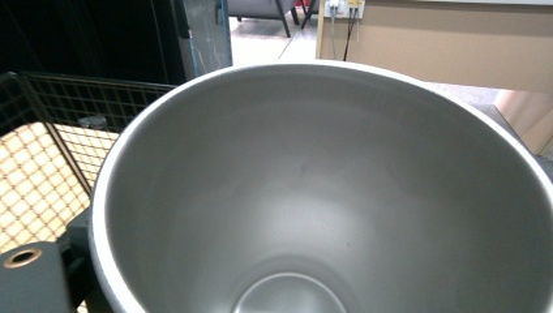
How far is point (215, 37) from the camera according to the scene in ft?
5.612

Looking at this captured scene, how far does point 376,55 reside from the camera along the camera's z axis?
1.332 metres

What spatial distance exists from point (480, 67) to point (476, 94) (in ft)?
2.669

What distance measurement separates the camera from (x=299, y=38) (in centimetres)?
287.9

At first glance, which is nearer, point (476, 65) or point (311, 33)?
point (476, 65)

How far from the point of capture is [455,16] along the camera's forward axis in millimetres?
1174

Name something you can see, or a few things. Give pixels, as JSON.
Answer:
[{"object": "metal bowl", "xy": [326, 189]}]

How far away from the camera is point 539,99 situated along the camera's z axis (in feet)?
4.826

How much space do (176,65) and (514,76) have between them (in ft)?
5.013

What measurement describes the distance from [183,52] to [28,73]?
3.829 ft

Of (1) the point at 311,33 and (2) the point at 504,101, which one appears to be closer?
(2) the point at 504,101

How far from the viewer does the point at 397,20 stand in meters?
1.227

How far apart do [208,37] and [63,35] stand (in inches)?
27.38

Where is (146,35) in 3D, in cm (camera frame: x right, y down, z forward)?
(-54.8, -51.1, 119.5)

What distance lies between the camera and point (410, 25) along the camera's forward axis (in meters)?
1.230

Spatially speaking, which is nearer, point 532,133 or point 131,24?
point 131,24

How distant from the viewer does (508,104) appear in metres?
1.698

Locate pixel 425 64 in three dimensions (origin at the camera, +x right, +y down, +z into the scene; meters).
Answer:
(0.697, -0.427, 1.312)
